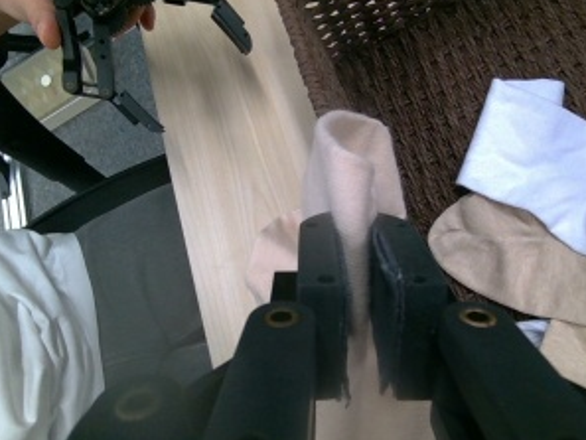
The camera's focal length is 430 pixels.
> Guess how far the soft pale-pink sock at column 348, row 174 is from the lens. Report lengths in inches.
The camera is 4.1 in from the soft pale-pink sock at column 348, row 174.
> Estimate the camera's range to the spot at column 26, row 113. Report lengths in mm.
I'd say 553 mm.
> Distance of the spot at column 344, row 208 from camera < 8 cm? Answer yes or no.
no
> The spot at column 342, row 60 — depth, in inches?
13.6 in from the camera.
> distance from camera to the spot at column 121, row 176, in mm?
631 mm or so.
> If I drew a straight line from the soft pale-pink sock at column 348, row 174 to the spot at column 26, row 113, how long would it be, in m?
About 0.580 m.
